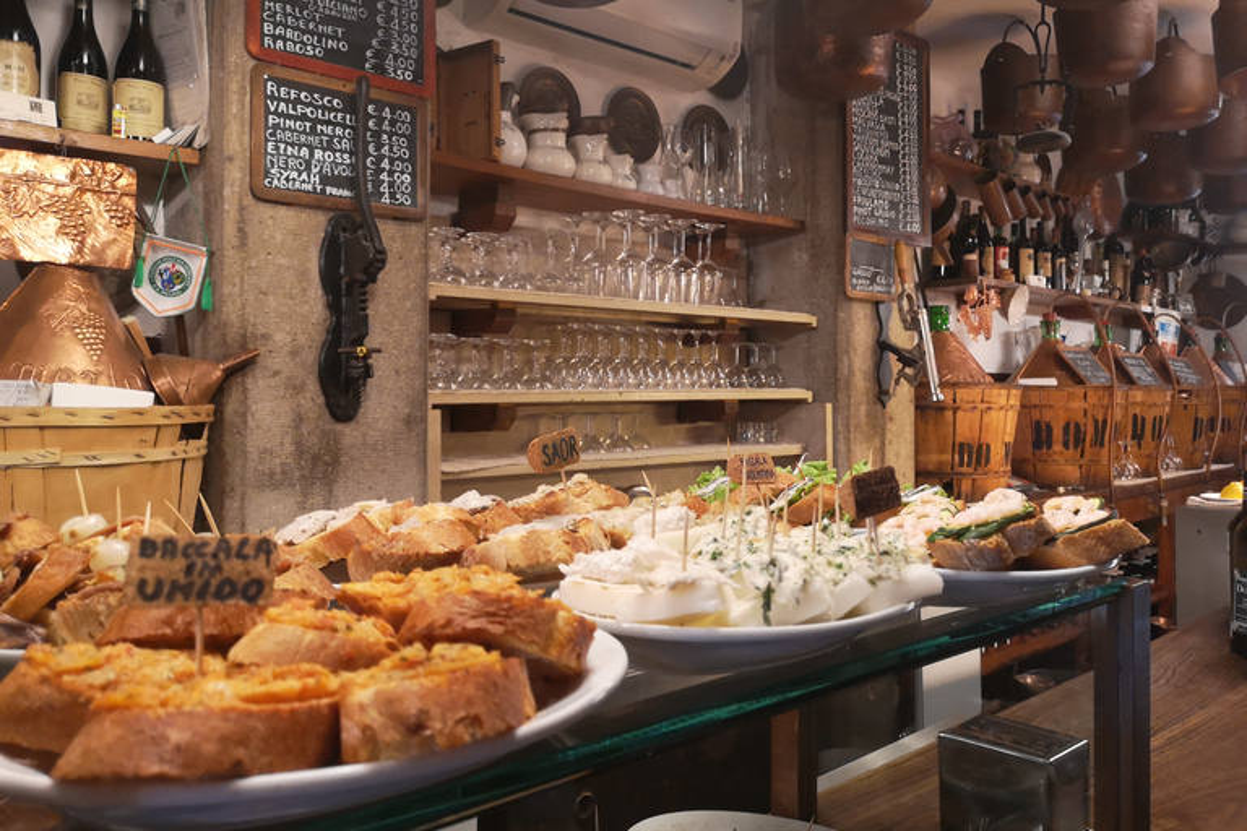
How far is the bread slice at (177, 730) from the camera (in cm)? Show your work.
Edge pixels: (56, 760), (339, 726)
Real size ≈ 16.1 cm
Apparent size = sqrt((339 - 56)^2 + (760 - 726)^2) = 285 px
Focal length ≈ 960 px
Depth = focal length * real size / apparent size = 960 * 16.1 / 285 = 54.2 cm
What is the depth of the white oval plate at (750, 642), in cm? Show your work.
Edge pixels: (590, 621), (917, 606)
Real size ≈ 29.3 cm
Apparent size = sqrt((917 - 590)^2 + (621 - 606)^2) = 327 px
Depth = focal length * real size / apparent size = 960 * 29.3 / 327 = 86.0 cm
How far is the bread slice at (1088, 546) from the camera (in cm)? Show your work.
Edge pixels: (1030, 565), (1139, 530)
Real size ≈ 14.9 cm
Apparent size = sqrt((1139 - 1030)^2 + (565 - 530)^2) = 114 px
Depth = focal length * real size / apparent size = 960 * 14.9 / 114 = 125.5 cm
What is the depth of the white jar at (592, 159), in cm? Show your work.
Edge pixels: (595, 134), (595, 183)
Real size ≈ 18.8 cm
Apparent size = 183 - 134 = 49 px
Depth = focal length * real size / apparent size = 960 * 18.8 / 49 = 368.3 cm
